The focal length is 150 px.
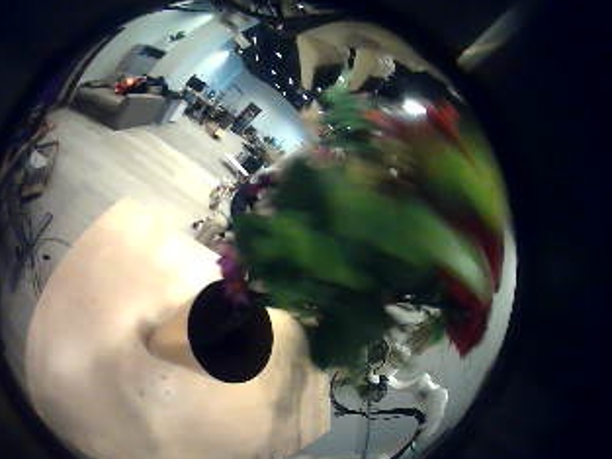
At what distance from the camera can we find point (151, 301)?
17.2cm

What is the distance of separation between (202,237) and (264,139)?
5.801 metres

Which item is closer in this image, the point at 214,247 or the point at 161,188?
the point at 214,247

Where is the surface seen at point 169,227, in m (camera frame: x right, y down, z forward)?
(-0.416, -0.026, 0.325)

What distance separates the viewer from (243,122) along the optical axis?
15.990 ft

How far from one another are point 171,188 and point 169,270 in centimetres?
160.2

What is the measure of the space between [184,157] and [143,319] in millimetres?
2711

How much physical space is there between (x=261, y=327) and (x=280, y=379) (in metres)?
0.481

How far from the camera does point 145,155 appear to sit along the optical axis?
1024 mm

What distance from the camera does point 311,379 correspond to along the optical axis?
50.2cm

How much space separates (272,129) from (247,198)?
5328mm

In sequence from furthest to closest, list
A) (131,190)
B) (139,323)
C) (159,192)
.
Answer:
(159,192) > (131,190) > (139,323)

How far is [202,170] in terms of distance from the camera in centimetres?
200.5

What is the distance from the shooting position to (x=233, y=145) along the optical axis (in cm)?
458.3

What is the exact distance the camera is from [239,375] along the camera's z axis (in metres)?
0.081

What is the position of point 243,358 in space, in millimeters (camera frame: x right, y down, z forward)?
(-56, 140, 110)

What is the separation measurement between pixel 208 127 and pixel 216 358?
5.789 m

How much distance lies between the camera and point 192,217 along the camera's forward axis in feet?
4.205

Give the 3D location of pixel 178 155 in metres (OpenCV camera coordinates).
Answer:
(-1.862, -1.345, 1.659)

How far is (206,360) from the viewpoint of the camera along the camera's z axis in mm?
101

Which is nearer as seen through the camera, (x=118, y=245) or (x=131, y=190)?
(x=118, y=245)

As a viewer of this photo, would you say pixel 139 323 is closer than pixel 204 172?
Yes

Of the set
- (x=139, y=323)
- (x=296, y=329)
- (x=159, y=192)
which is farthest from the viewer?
(x=159, y=192)
